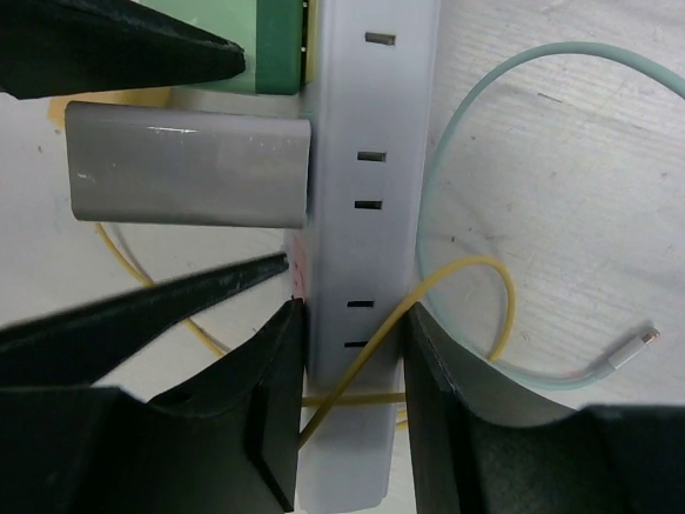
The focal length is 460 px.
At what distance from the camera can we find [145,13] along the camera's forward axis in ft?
0.332

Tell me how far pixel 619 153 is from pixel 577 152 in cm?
1.5

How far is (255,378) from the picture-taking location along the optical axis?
0.085 meters

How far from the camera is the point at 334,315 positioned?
5.21 inches

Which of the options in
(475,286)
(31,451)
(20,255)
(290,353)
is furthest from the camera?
(20,255)

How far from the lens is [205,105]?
208mm

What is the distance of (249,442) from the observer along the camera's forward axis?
71mm

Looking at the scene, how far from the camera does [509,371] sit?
204 mm

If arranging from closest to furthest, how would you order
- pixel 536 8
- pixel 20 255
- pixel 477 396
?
pixel 477 396 < pixel 536 8 < pixel 20 255

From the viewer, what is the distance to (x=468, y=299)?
200 millimetres

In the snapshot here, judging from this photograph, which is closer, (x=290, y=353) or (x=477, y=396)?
(x=477, y=396)

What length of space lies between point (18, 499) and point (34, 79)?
0.358 feet

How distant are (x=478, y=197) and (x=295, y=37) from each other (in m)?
0.099

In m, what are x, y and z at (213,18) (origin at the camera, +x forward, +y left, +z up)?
(0.122, 0.034, 0.063)

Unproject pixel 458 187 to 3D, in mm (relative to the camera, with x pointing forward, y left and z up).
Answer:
(189, -48, 29)

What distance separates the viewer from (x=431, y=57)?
4.72 inches

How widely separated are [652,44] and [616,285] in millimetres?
91

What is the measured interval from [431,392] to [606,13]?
0.510ft

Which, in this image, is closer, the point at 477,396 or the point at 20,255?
the point at 477,396

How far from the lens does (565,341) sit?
7.63 inches

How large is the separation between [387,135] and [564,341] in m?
0.130

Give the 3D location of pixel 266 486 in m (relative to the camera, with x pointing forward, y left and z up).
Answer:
(0.083, 0.014, -0.041)

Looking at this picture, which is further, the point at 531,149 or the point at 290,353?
the point at 531,149
